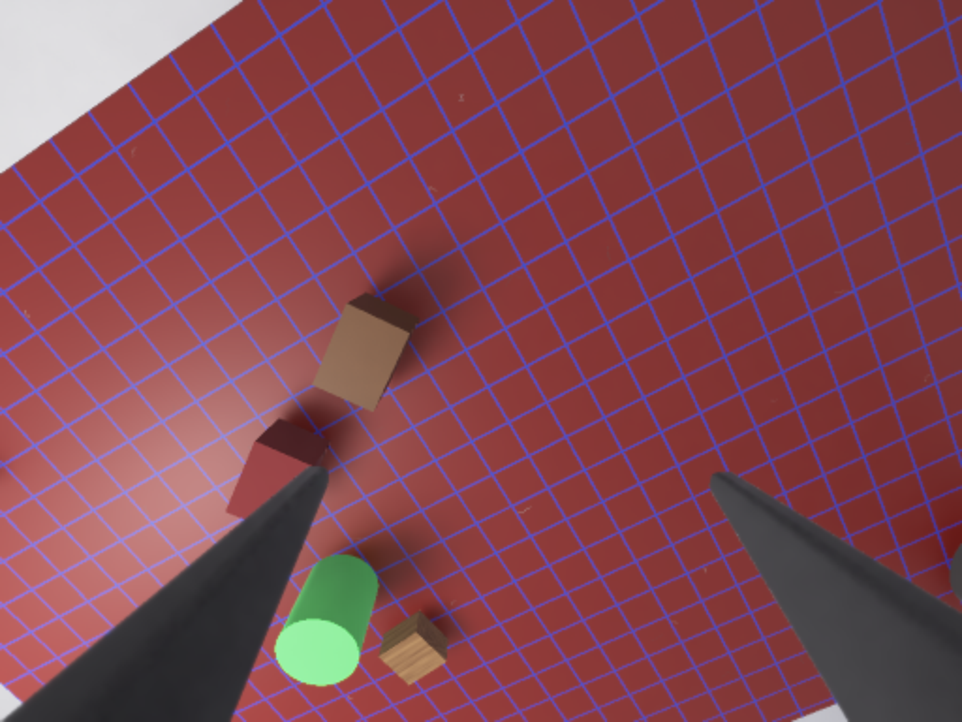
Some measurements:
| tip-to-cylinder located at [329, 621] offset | Left 3.9 inches, down 6.8 inches and forward 4.6 inches. |
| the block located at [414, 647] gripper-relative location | Left 2.2 inches, down 9.2 inches and forward 6.0 inches. |
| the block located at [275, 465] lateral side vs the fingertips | Left. |
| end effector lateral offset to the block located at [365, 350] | Left 2.8 inches. |
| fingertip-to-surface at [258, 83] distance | 10.2 inches. |
